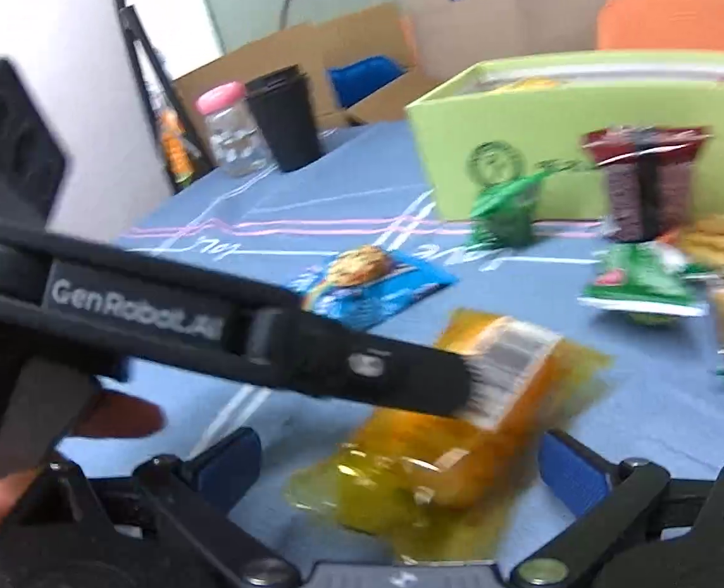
The camera depth at the spot at [402, 163] is 47.4 cm.
By my estimate, the spot at [120, 320] is 7.1 cm from the camera.
By my estimate, the spot at [386, 97] is 78.3 cm from the camera.
The spot at [551, 225] appears at a camera distance of 28.8 cm.
